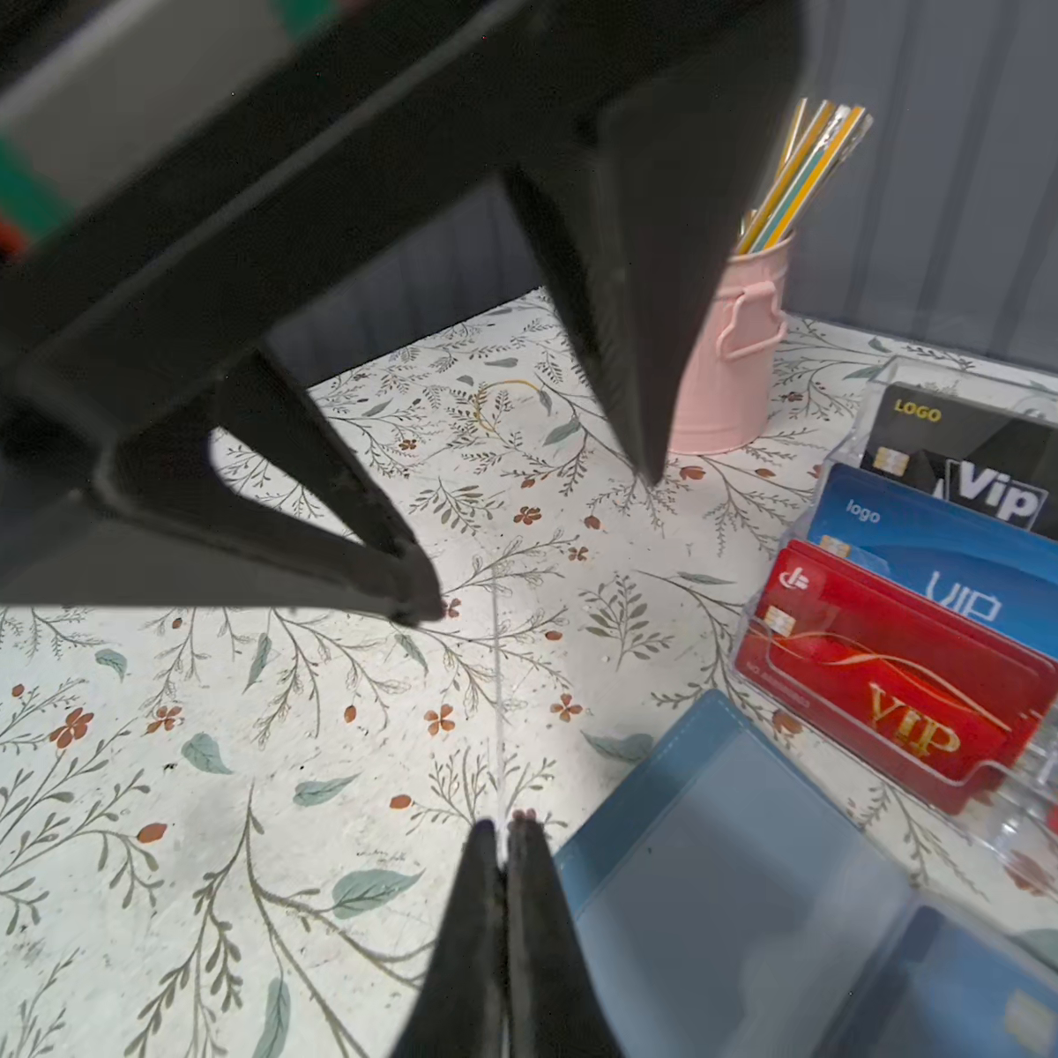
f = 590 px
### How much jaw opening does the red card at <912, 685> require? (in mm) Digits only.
59

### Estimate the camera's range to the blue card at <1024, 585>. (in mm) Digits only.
193

